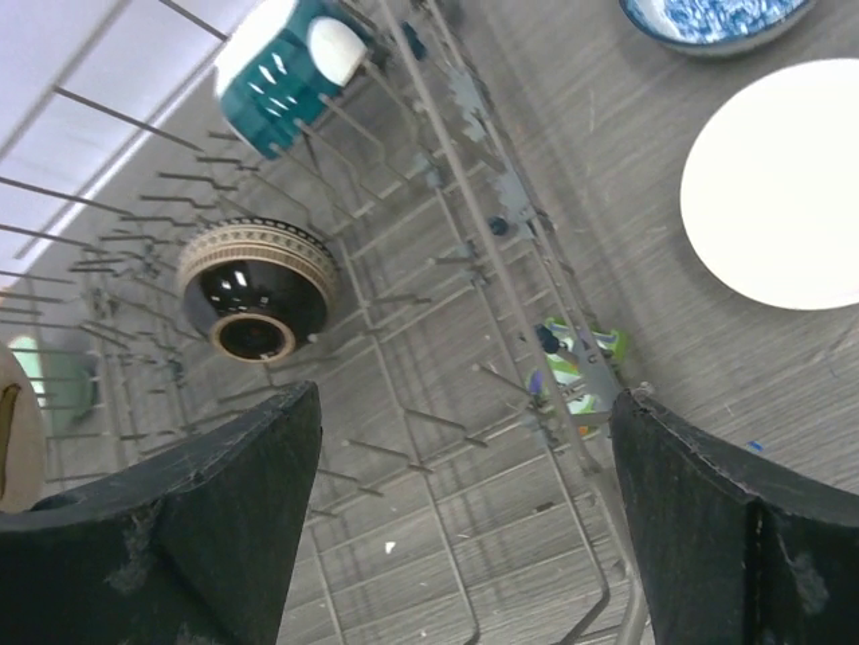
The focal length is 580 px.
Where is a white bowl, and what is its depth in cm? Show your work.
Pixel: (832, 164)
Endpoints: (798, 64), (858, 302)
Apparent size = √((858 − 798)² + (302 − 64)²) = 245 px
True size ≈ 11.2 cm
Depth = focal length × true size ÷ apparent size = 580 × 11.2 ÷ 245 = 26.5 cm
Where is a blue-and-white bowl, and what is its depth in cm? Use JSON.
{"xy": [710, 27], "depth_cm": 33.8}
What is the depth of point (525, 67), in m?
0.411
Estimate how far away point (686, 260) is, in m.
0.342
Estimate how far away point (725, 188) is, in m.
0.284
